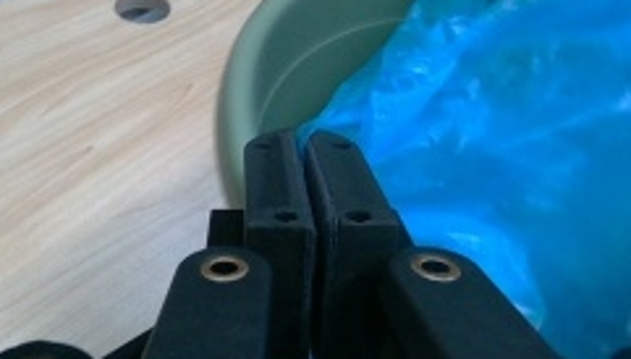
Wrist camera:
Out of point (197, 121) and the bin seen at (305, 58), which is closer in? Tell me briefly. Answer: That's the bin seen at (305, 58).
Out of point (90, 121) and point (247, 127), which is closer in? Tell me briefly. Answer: That's point (247, 127).
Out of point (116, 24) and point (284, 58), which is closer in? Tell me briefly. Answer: That's point (284, 58).
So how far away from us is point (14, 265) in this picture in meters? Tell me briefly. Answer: About 0.306 meters from the camera.
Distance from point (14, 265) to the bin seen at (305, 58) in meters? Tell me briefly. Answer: The distance is about 0.214 meters.
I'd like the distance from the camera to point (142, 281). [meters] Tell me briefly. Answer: 0.320 meters or so.
